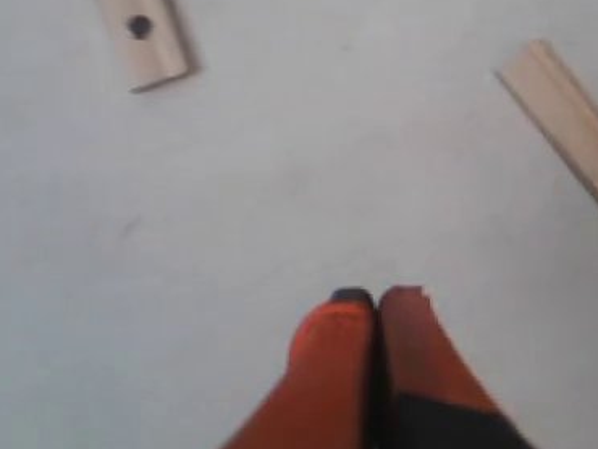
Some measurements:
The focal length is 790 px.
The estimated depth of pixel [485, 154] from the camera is 0.269 m.
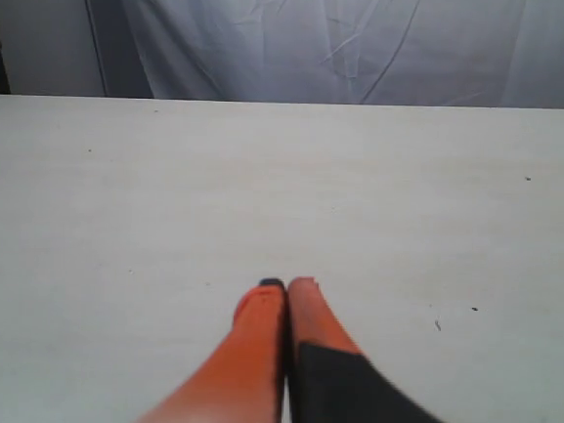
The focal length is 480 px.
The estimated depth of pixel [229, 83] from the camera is 0.889 m.
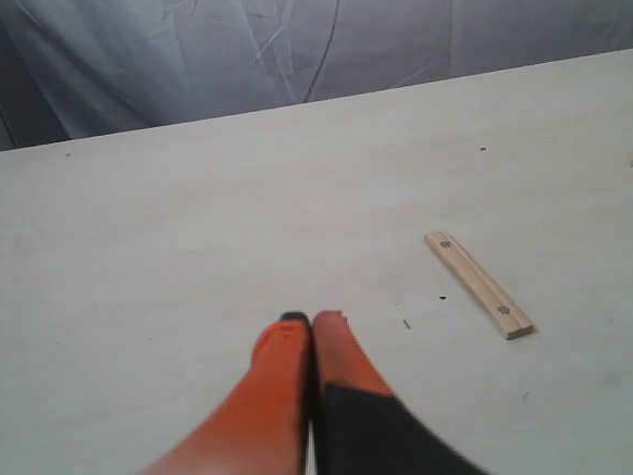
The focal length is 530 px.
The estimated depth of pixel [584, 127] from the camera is 0.561 m.
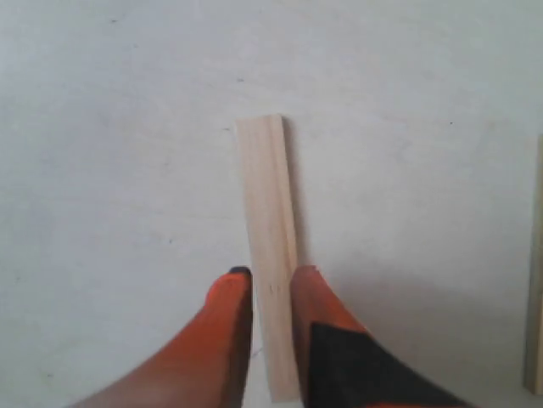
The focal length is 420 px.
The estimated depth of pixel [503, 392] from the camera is 0.181 m.
